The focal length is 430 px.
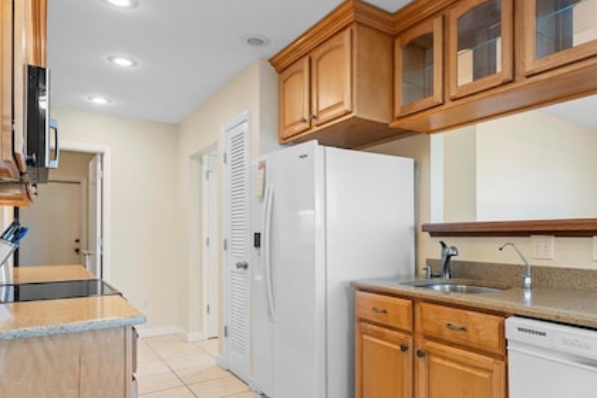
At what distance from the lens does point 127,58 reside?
11.4ft

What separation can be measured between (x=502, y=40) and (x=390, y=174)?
1003 mm

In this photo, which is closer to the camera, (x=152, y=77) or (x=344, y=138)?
(x=344, y=138)

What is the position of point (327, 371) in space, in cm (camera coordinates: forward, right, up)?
(239, 17, -99)

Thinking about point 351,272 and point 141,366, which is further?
point 141,366

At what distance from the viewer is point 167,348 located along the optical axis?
4.51 meters

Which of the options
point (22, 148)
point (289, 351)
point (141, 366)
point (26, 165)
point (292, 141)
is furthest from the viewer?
point (141, 366)

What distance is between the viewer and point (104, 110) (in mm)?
4916

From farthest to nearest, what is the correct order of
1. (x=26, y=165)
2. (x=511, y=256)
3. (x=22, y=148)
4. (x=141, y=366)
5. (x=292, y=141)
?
(x=141, y=366), (x=292, y=141), (x=511, y=256), (x=26, y=165), (x=22, y=148)

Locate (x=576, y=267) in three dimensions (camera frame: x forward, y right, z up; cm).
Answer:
(184, 131, -32)

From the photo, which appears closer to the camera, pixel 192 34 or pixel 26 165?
pixel 26 165

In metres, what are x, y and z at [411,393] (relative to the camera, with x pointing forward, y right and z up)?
(1.96, 0.55, -0.94)

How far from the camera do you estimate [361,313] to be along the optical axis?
233 cm

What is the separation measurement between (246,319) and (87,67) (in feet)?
7.71

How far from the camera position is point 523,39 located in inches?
70.5

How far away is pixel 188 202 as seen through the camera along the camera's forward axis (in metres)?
5.00

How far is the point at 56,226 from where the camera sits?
628cm

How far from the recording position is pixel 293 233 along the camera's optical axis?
259cm

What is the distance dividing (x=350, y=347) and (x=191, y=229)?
2987 mm

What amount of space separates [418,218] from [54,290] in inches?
78.8

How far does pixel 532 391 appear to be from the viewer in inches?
54.5

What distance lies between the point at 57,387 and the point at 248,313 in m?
2.05

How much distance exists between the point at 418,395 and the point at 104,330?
4.54 ft
